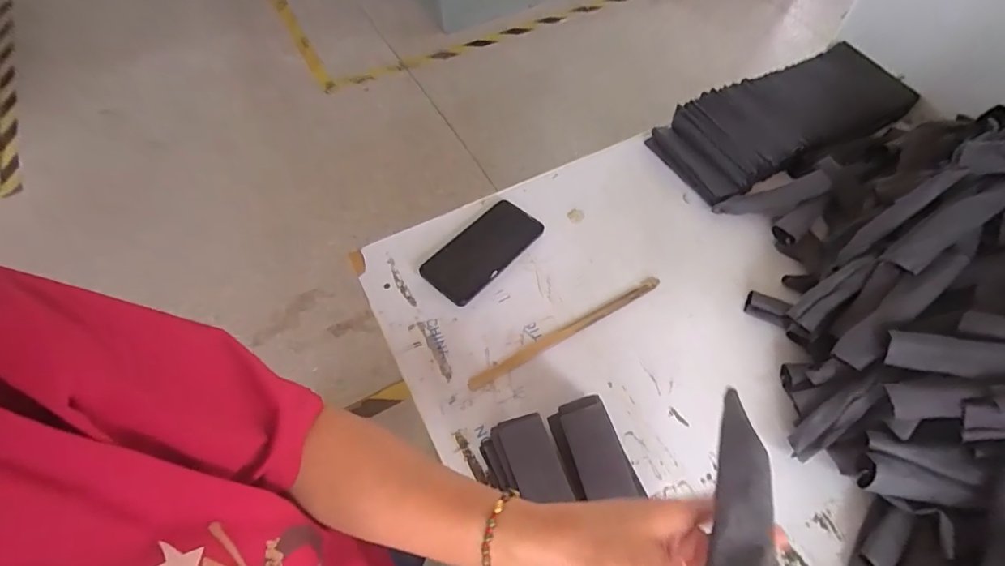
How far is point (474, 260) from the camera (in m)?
0.631
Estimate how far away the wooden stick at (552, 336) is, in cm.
58.2
